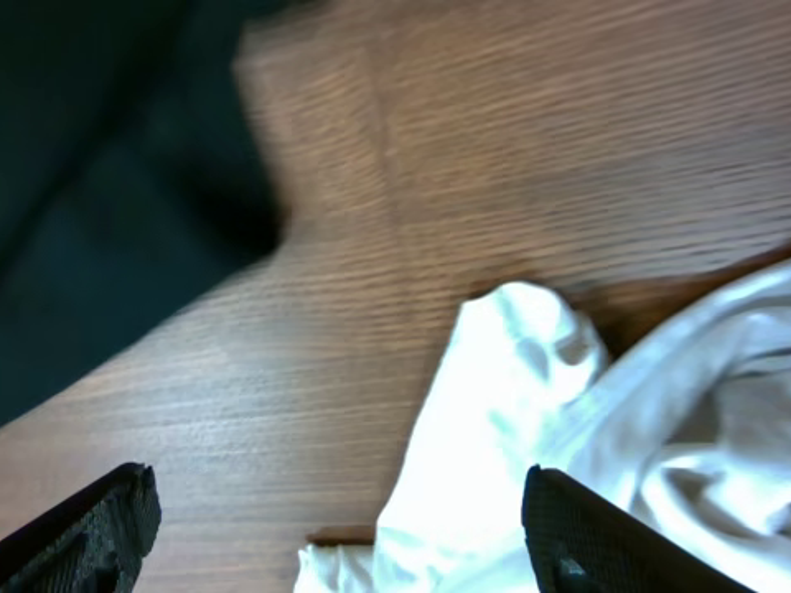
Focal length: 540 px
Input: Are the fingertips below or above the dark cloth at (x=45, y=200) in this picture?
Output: below
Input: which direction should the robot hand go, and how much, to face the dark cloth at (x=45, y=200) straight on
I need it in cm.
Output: 10.7 centimetres left, 2.2 centimetres up
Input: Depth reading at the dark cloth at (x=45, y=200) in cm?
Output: 19.2 centimetres
